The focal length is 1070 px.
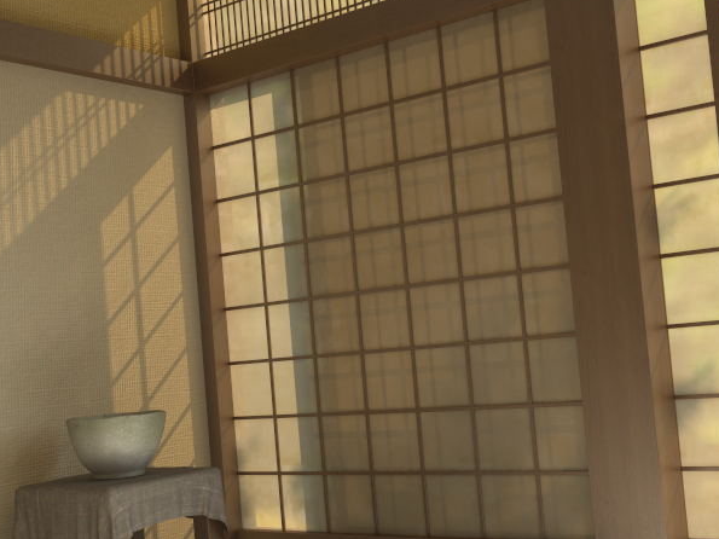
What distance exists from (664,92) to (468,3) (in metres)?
0.81

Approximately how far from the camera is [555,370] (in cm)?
392

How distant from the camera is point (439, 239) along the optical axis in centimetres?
423

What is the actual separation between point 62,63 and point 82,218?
63cm

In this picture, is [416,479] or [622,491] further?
[416,479]

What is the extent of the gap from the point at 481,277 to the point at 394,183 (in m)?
0.56

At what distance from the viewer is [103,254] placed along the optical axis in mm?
4495

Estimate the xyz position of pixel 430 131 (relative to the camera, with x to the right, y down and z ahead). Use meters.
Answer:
(0.28, -0.55, 4.26)

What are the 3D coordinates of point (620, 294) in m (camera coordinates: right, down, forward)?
(0.90, 0.09, 3.67)

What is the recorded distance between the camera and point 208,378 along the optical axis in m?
4.86

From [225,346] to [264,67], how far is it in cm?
127

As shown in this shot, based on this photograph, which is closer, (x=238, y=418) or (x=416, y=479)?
(x=416, y=479)

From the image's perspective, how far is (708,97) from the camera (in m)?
3.70

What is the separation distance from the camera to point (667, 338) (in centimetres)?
376

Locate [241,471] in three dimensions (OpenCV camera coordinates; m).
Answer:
(-0.54, 0.92, 4.85)

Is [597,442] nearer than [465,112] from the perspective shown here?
Yes

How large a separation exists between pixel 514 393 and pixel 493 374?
113 millimetres

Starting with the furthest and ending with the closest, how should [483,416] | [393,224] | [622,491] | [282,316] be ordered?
1. [282,316]
2. [393,224]
3. [483,416]
4. [622,491]

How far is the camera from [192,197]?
4930 mm

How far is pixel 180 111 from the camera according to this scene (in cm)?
495

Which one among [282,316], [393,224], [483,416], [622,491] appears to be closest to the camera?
[622,491]

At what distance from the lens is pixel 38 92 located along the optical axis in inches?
170

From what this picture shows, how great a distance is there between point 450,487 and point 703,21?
77.3 inches
